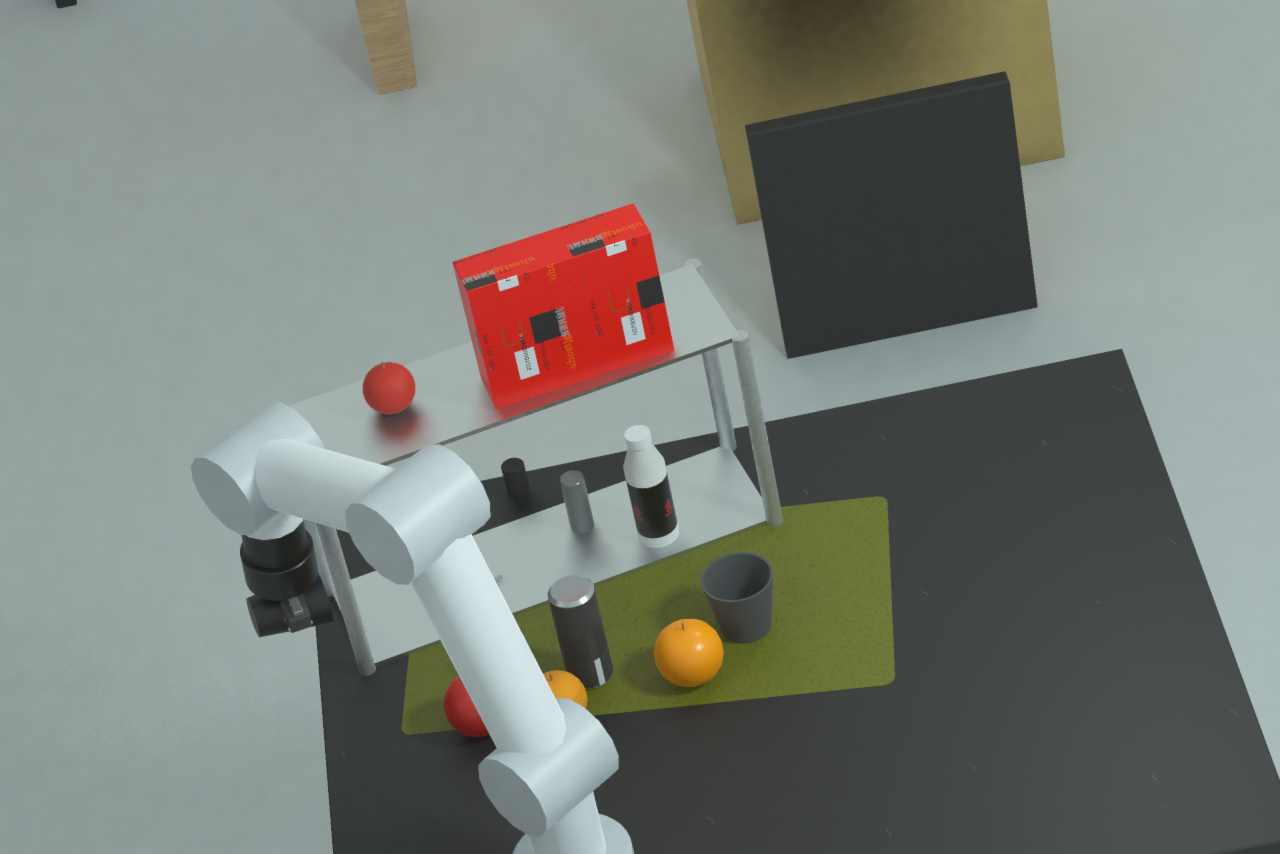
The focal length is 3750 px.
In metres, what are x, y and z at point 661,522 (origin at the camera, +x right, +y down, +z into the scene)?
(0.025, 0.112, 4.386)

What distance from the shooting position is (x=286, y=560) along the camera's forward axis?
4065 millimetres

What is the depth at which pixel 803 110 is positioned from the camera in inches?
249.61

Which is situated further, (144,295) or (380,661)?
(144,295)

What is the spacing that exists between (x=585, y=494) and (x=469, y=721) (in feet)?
1.214

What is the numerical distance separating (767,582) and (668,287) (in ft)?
1.192

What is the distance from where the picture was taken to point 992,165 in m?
5.969

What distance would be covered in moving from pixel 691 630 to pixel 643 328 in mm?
342

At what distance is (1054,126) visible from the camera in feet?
21.069

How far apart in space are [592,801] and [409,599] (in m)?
0.548

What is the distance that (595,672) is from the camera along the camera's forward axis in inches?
166.55

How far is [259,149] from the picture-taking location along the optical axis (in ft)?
22.635

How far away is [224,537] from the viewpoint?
238.25 inches

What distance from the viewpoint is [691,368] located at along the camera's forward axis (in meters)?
6.189

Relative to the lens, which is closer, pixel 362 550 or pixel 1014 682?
pixel 362 550

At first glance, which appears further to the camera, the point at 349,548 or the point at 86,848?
the point at 86,848

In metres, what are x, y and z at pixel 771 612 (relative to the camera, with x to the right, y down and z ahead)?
(0.149, 0.211, 4.263)
